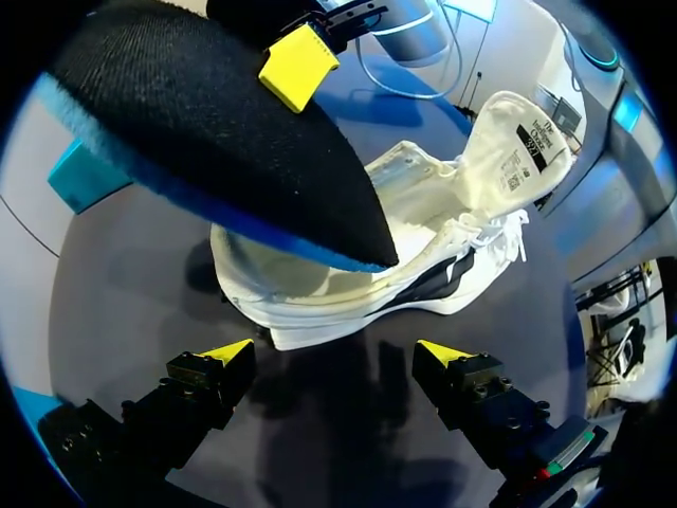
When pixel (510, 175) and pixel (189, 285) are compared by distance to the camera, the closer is pixel (510, 175).
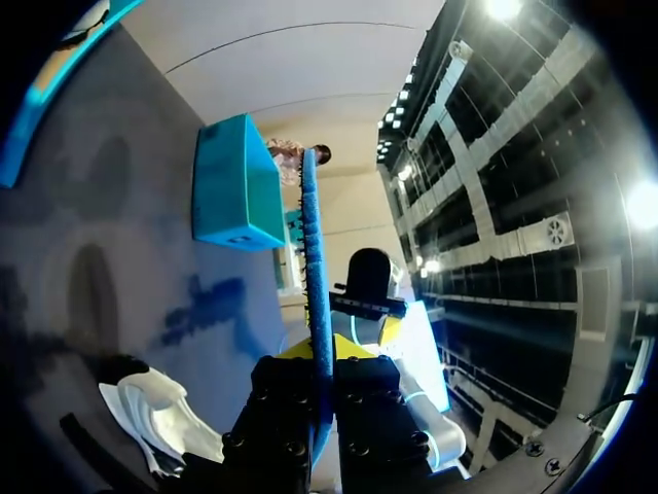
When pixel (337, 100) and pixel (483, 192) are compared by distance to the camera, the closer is pixel (337, 100).
